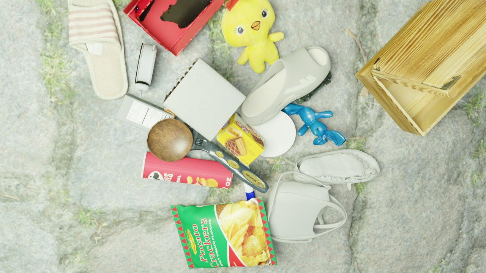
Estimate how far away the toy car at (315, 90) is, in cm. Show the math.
Edges: (297, 103), (331, 75)
True size ≈ 11.5 cm
Size in pixels = √((331 - 297)² + (103 - 75)²) = 44 px
Focal length ≈ 350 px
Depth = focal length · true size / size in pixels = 350 · 11.5 / 44 = 91.5 cm
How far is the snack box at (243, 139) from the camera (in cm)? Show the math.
Edges: (224, 124), (257, 157)
True size ≈ 11.6 cm
Size in pixels = √((257 - 224)² + (157 - 124)²) = 47 px
Depth = focal length · true size / size in pixels = 350 · 11.6 / 47 = 86.4 cm
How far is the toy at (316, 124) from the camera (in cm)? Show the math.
Edges: (281, 110), (345, 140)
True size ≈ 18.4 cm
Size in pixels = √((345 - 281)² + (140 - 110)²) = 71 px
Depth = focal length · true size / size in pixels = 350 · 18.4 / 71 = 90.7 cm
